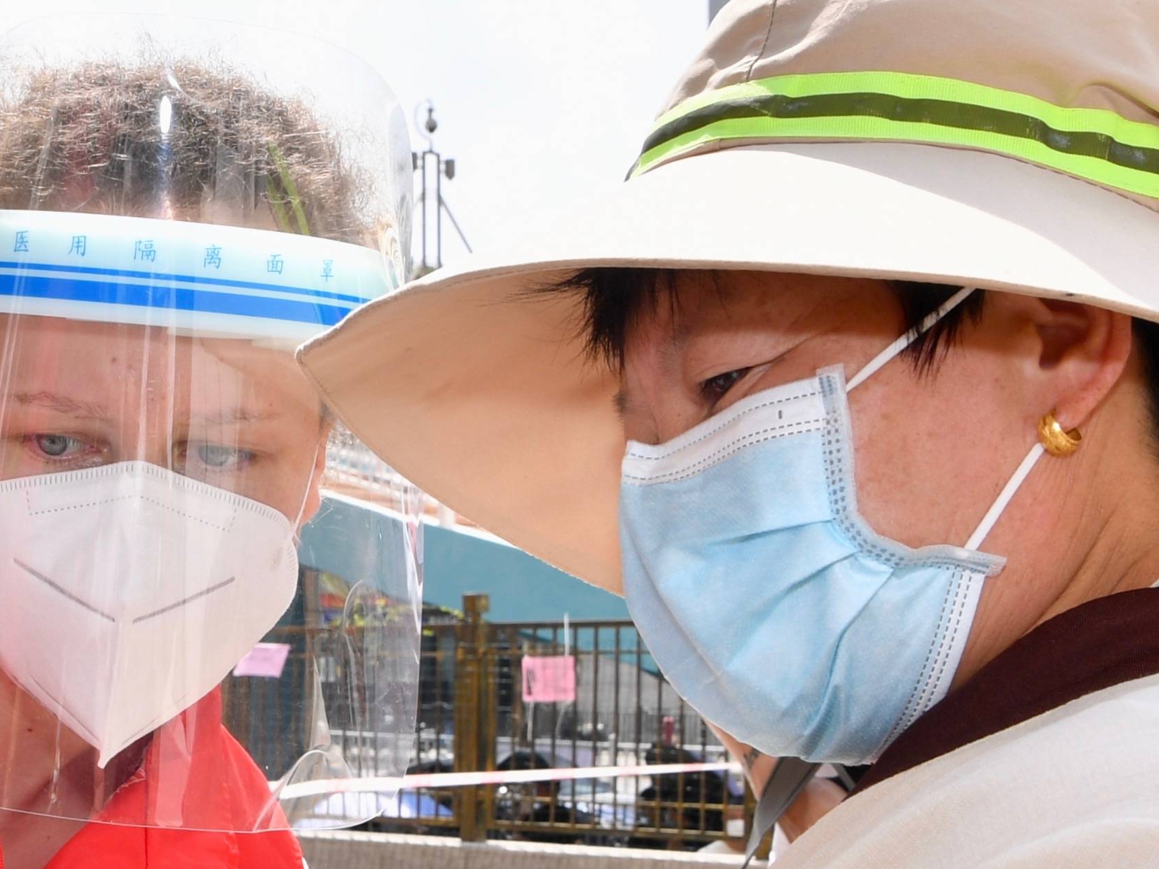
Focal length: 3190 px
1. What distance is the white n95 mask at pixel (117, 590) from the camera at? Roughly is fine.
From where the picture was taken, the white n95 mask at pixel (117, 590) is about 126 cm away.
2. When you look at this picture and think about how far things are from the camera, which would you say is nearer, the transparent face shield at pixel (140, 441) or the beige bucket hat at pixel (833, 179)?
Depth-wise, of the transparent face shield at pixel (140, 441) and the beige bucket hat at pixel (833, 179), the nearer is the beige bucket hat.
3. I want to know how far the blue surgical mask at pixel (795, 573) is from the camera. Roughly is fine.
The depth at the blue surgical mask at pixel (795, 573) is 98 cm.
